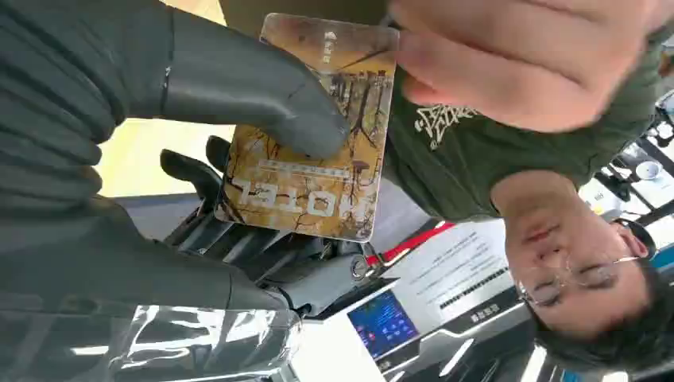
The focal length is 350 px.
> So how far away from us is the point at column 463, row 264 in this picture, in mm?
Around 6908 mm
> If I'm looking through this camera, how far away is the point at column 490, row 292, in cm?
Around 663.1 cm
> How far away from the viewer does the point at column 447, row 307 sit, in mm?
Around 7119 mm
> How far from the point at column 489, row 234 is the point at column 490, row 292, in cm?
Around 113.0 cm
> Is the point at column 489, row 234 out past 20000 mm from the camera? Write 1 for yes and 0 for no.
0
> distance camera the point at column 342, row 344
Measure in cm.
Around 371.3 cm
